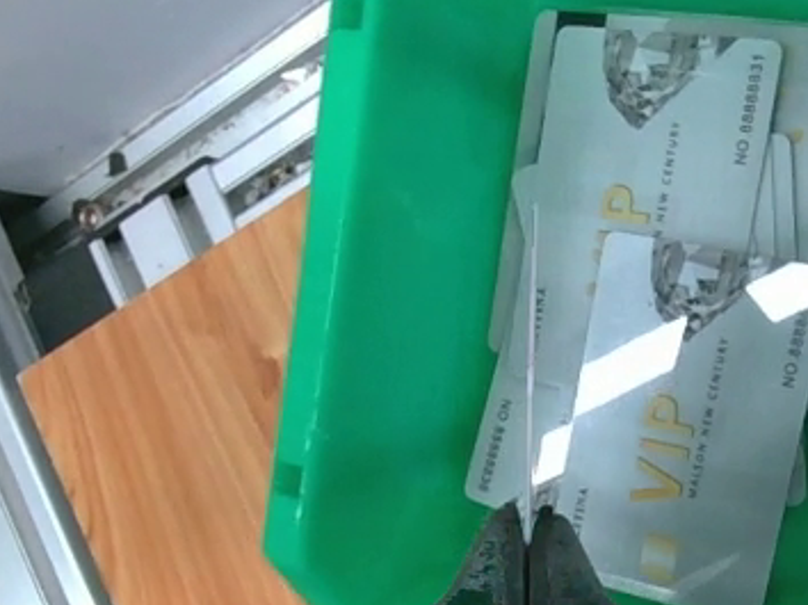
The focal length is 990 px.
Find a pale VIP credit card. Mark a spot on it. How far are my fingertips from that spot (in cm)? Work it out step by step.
Where the fingertips would meet: pixel (529, 536), depth: about 14.9 cm
Pale VIP credit card: pixel (699, 359), depth: about 23.0 cm
Forward = object depth - fingertip depth = 23.0 - 14.9 = 8.1 cm
Right of the fingertips: about 3.9 cm
Down from the fingertips: about -3.2 cm
Straight-line distance = sqrt(forward^2 + right^2 + down^2) = sqrt(8.1^2 + 3.9^2 + (-3.2)^2) = 9.5 cm
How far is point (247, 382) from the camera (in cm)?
28.8
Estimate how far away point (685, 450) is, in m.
0.23
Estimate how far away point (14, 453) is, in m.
0.32
